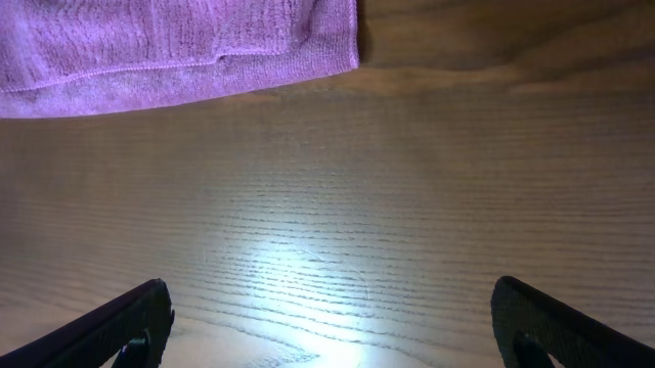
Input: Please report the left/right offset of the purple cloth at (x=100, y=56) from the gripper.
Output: Around 15.9 cm left.
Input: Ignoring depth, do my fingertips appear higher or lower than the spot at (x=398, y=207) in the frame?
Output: The fingertips are lower in the frame.
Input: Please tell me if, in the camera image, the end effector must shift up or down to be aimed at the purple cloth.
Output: Up, in the image.
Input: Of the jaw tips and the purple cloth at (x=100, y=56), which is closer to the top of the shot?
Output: The purple cloth at (x=100, y=56) is nearer the top of the shot than the jaw tips.
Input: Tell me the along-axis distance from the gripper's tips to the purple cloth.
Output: 17.5 cm ahead.
